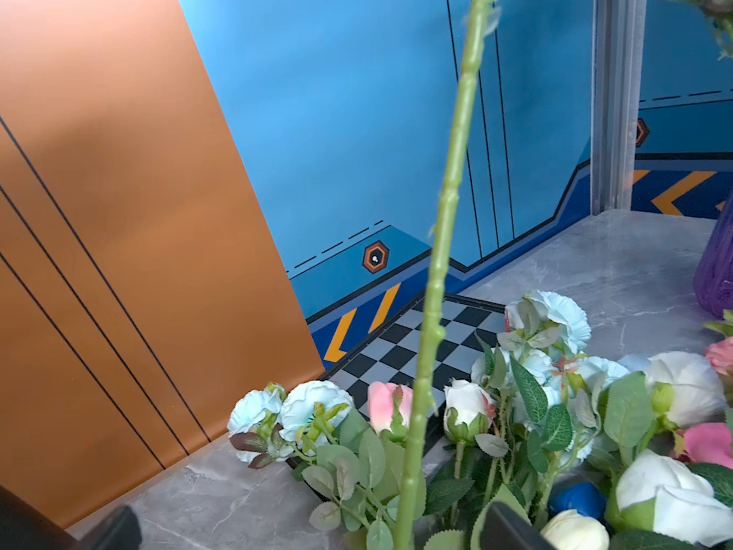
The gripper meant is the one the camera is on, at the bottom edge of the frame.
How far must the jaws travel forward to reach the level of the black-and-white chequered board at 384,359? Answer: 33.3 centimetres.
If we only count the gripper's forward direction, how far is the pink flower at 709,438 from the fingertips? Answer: 13.8 centimetres.
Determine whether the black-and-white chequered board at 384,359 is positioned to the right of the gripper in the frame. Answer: Yes.
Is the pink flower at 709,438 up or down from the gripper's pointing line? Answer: Down.
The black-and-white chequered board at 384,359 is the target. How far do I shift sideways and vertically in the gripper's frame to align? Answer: Right by 9.1 centimetres, down by 17.0 centimetres.
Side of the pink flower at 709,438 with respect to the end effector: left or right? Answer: Right.
